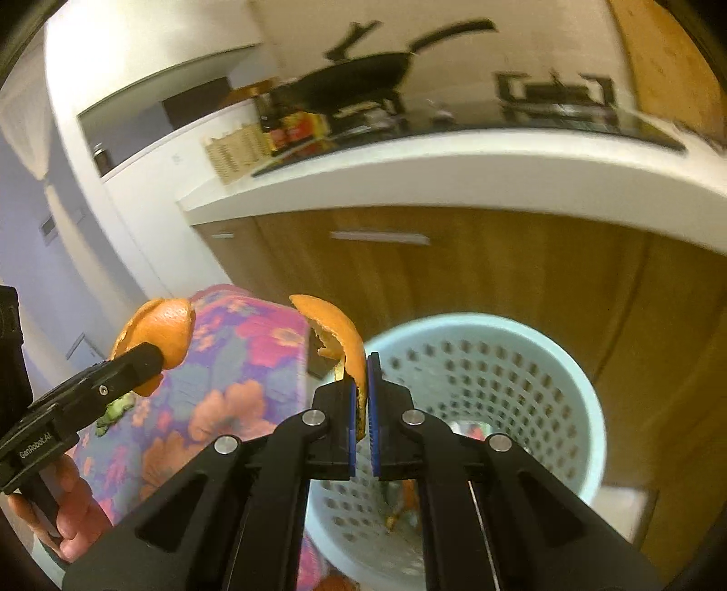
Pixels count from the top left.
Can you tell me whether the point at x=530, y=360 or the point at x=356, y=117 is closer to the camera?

The point at x=530, y=360 is nearer the lens.

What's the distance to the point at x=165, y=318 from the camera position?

Roughly 11.8 cm from the viewpoint.

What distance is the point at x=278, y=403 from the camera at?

Around 21.6 cm.

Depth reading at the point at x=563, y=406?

The point at x=563, y=406 sits about 19.6 cm away.

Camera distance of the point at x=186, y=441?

19.5 cm or so.

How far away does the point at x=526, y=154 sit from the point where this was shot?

Maybe 16.3 cm.

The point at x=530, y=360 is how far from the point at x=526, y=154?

Looks like 18.9 cm.

